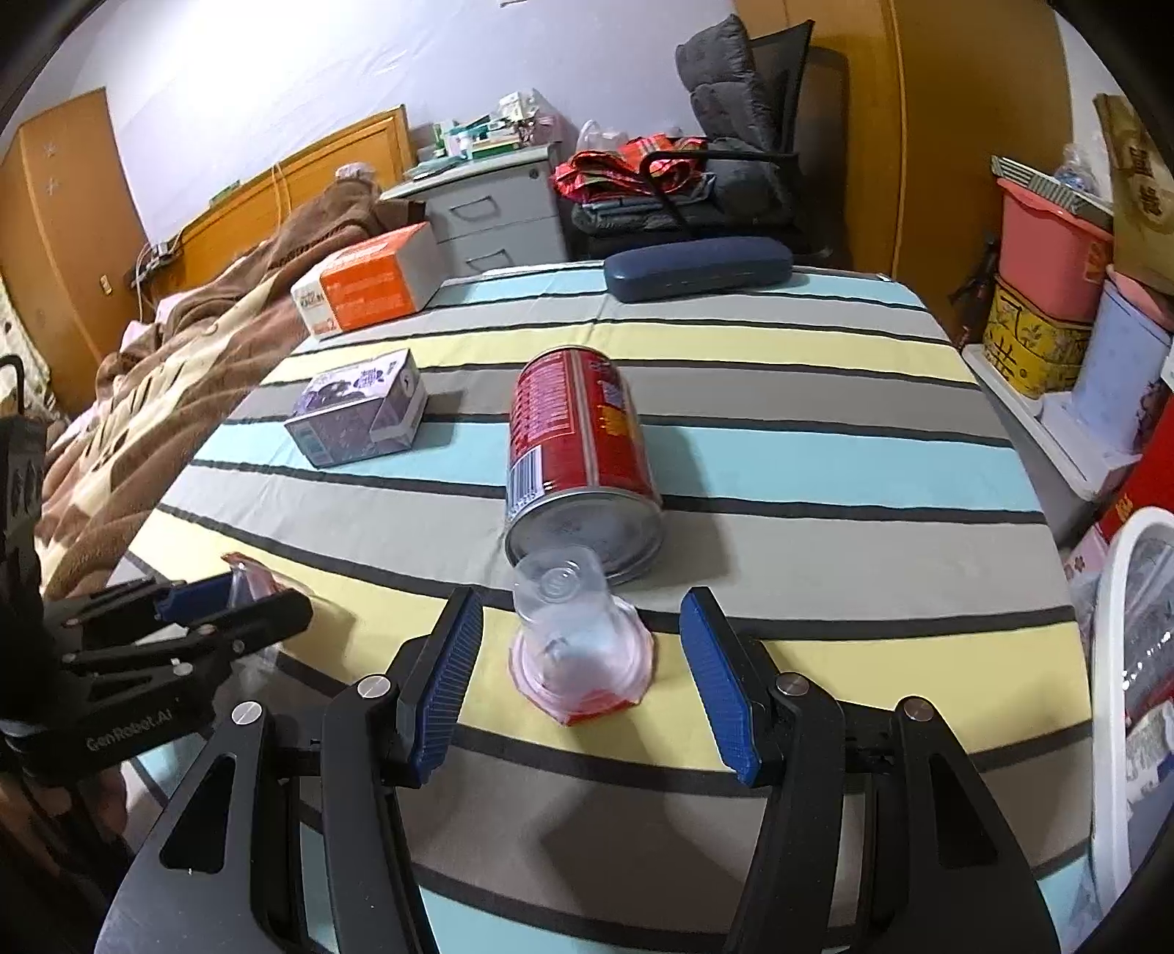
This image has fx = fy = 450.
Which half of a mirrored copy of this photo contains the purple carton at (x=356, y=412), right or left?
=> right
To lose sight of the purple carton at (x=356, y=412) as quickly as possible by panning, which way should the camera go, right or left?
=> right
